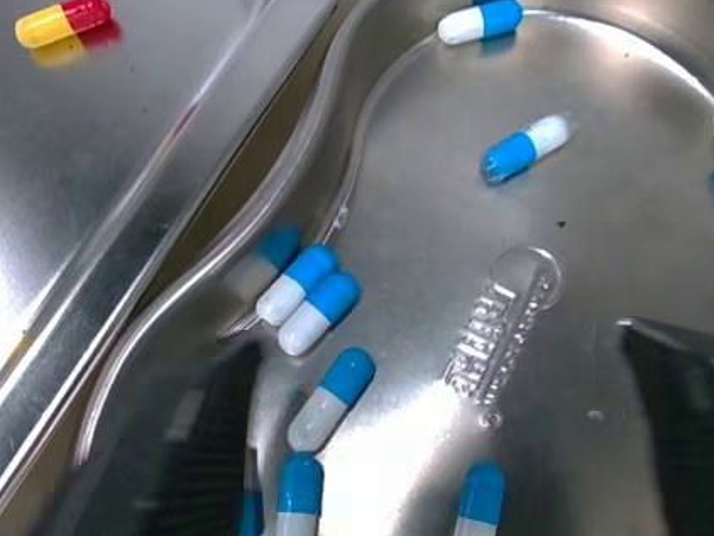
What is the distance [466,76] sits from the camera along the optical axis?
15.4 centimetres

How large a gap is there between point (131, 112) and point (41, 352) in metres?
0.068

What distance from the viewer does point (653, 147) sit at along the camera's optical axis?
14.7 cm

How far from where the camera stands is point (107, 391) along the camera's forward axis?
113mm

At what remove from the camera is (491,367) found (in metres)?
0.130

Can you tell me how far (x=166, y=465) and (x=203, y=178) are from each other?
0.242 ft

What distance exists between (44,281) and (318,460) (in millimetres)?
71

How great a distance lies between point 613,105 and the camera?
0.150 meters

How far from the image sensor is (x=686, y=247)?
0.453 ft

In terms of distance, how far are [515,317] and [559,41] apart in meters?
0.067

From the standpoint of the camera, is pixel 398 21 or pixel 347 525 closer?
pixel 347 525

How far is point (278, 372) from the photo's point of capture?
130mm

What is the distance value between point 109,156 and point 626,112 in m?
0.119

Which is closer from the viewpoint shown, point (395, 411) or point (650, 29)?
point (395, 411)

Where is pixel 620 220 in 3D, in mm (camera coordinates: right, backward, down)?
(57, -142, -10)

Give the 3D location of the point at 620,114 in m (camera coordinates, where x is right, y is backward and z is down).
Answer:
(0.060, -0.150, -0.035)

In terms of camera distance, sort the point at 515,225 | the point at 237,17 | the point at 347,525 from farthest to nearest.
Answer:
the point at 237,17
the point at 515,225
the point at 347,525

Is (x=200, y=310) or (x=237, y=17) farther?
(x=237, y=17)

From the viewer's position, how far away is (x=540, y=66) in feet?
0.505

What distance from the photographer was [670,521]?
0.086 meters

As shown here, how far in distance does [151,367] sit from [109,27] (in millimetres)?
98

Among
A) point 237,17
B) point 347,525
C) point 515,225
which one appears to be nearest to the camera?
point 347,525

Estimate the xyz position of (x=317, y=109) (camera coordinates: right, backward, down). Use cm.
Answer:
(-0.8, -13.5, -3.2)
